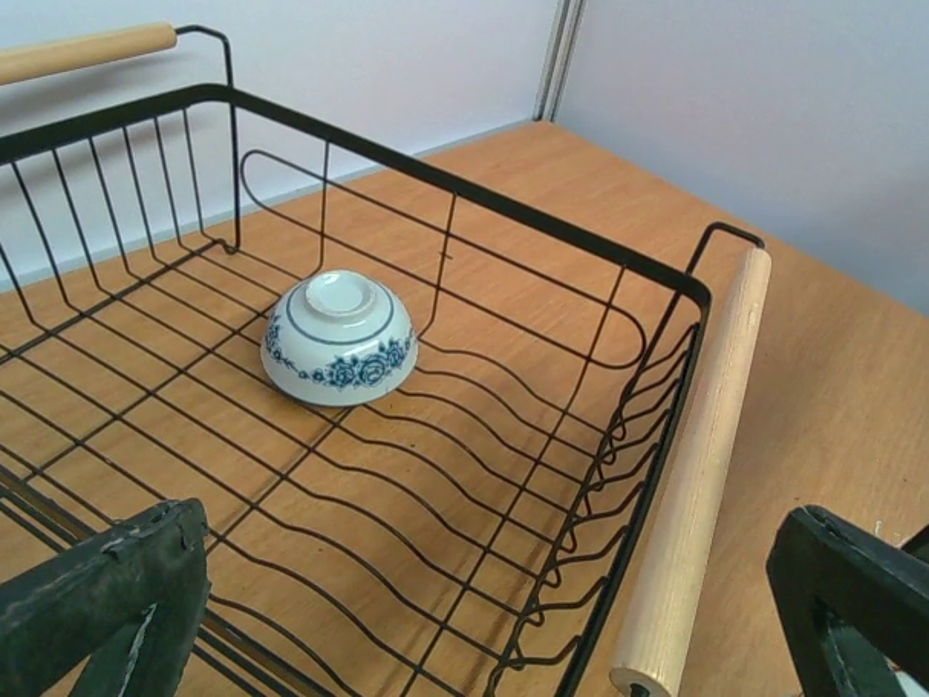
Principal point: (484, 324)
Input: where's the wooden handle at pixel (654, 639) relative to the fingertips? xyz in inches, axes x right, y down, z forward
Output: (1.8, 2.1, 2.8)
